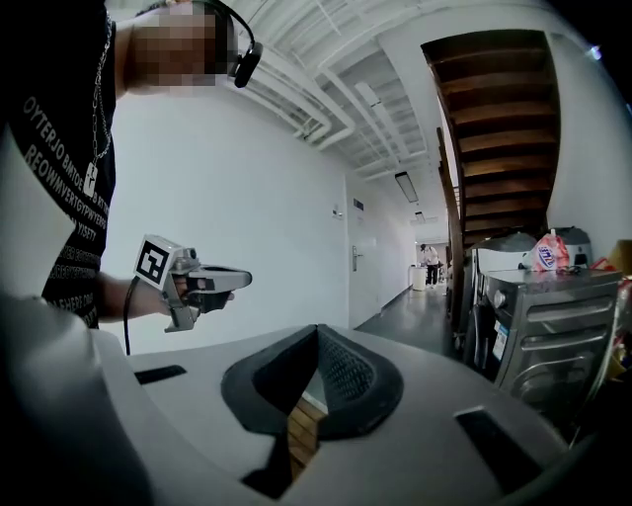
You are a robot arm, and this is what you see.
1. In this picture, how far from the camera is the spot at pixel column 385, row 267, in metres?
2.80 metres
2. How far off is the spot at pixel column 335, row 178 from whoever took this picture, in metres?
1.75 metres
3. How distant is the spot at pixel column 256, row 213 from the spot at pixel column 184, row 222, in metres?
0.48 metres
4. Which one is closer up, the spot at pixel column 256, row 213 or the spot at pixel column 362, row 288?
the spot at pixel column 256, row 213
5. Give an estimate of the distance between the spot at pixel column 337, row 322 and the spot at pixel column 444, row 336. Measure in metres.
1.36 metres
